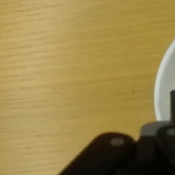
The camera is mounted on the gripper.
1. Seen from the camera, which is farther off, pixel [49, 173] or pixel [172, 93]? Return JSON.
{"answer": "pixel [49, 173]"}
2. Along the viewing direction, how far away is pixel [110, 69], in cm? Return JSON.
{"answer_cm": 30.7}
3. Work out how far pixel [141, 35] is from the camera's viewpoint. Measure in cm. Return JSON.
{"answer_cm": 29.4}
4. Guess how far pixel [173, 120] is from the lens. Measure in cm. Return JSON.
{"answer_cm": 13.7}
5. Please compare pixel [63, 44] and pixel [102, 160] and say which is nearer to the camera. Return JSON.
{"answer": "pixel [102, 160]"}
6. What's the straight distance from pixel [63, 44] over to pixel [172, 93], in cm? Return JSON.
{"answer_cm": 17.3}
